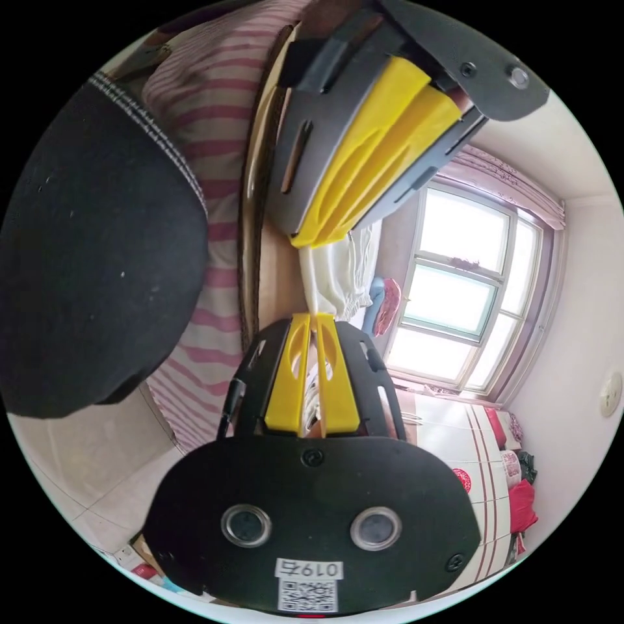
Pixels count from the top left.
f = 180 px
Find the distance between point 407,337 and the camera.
284 cm

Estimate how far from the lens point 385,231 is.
216 cm

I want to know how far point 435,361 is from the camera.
286 cm

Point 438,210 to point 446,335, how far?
198 cm

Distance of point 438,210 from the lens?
204 cm

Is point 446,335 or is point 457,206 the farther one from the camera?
point 446,335

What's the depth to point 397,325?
265 cm

